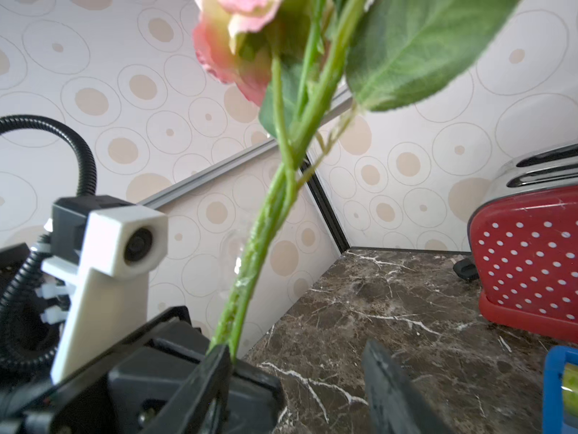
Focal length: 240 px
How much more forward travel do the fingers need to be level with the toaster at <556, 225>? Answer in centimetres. The toaster at <556, 225>: 17 centimetres.
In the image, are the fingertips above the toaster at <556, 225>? No.
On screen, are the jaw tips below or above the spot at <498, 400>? In the frame, the jaw tips are above the spot at <498, 400>.
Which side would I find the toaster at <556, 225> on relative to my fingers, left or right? Right!
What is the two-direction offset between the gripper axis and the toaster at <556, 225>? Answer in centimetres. Go 28 centimetres to the right and 4 centimetres down.
